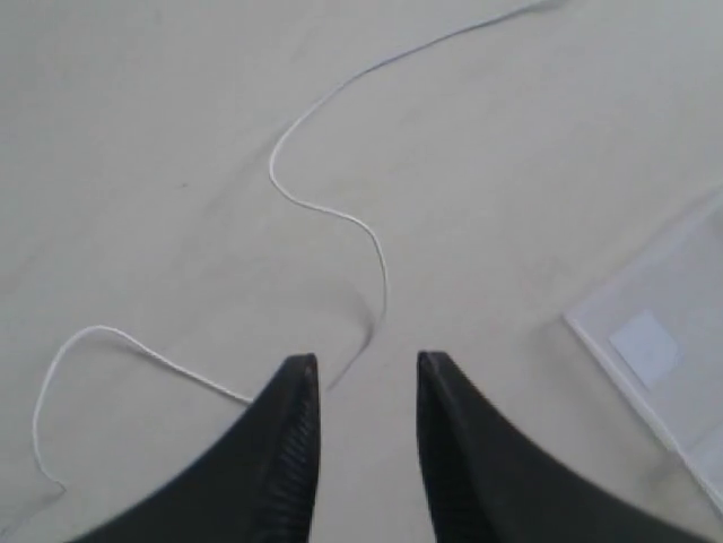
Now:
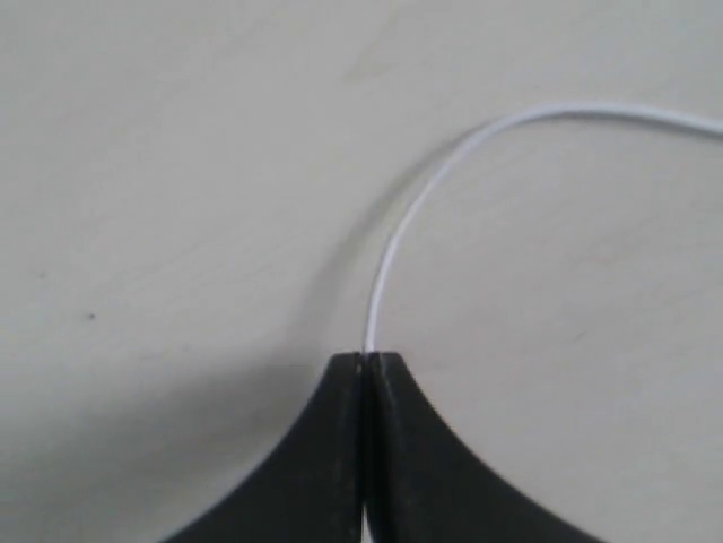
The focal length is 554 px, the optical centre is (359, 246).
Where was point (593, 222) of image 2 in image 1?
[409, 110]
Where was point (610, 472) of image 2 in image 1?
[448, 236]
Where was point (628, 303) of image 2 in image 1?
[433, 145]
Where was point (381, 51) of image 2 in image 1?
[311, 51]
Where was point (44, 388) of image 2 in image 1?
[169, 231]
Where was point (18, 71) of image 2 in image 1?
[167, 77]
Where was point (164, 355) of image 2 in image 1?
[227, 203]
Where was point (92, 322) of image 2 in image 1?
[193, 190]
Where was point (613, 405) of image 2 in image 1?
[440, 198]
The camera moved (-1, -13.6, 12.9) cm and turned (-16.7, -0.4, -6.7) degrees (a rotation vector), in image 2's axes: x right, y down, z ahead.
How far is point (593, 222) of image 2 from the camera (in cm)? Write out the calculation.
Match in image 1: (409, 110)
Lens distortion: small
Corrected for the turn = (409, 110) rotated by (16.7, 0.4, 6.7) degrees = (447, -72)
Disparity in y = -72 - 222 = -294 px
Pixels from centre = -72 - 246 = -318 px
Depth = (focal length * move down - pixels from centre * move ahead) / disparity = (554 * (-13.6) - (-318) * 12.9) / (-294) = (-7534.4 - (-4102.2)) / (-294) = -3432.2 / (-294) = 11.7 cm
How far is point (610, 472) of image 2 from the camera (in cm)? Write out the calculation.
Match in image 1: (448, 236)
Lens distortion: small
Corrected for the turn = (448, 236) rotated by (16.7, 0.4, 6.7) degrees = (467, 81)
Disparity in y = 81 - 472 = -391 px
Pixels from centre = 81 - 246 = -165 px
Depth = (focal length * move down - pixels from centre * move ahead) / disparity = (554 * (-13.6) - (-165) * 12.9) / (-391) = (-7534.4 - (-2128.5)) / (-391) = -5405.9 / (-391) = 13.8 cm
